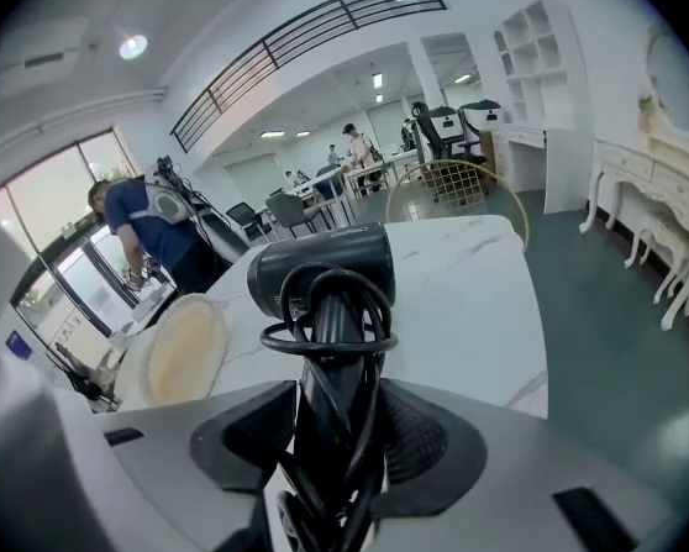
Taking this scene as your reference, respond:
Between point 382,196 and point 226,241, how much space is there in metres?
2.930

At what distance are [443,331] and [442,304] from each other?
0.032 metres

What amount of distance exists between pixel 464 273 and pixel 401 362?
12.5cm

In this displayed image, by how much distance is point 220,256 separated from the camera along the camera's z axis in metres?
0.970

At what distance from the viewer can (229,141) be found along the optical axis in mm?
3471

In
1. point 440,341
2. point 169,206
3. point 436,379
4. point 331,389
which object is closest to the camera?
point 331,389

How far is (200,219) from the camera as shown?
0.844 m

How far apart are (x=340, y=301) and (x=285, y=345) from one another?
0.038 meters

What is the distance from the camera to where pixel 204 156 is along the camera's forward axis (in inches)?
137.75

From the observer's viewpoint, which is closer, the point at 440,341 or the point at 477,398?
the point at 477,398

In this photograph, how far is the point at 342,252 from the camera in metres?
0.118

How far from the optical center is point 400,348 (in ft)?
0.526

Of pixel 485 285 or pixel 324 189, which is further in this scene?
pixel 324 189

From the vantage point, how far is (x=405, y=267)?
0.241 metres

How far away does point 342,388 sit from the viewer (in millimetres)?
82

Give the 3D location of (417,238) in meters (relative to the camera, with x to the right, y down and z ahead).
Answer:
(0.113, -0.058, 0.277)

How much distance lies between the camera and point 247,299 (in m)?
0.350

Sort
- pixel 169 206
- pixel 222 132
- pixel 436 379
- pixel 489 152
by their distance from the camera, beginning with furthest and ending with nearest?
pixel 222 132 → pixel 489 152 → pixel 169 206 → pixel 436 379

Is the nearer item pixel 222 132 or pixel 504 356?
pixel 504 356

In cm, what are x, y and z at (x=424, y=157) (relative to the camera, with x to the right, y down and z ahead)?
(123.0, -183.4, 252.9)

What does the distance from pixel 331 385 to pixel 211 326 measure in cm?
26.2

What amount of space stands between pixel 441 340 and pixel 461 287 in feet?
0.223

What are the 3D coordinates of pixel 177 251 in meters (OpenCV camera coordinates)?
(-0.914, -0.150, 0.810)
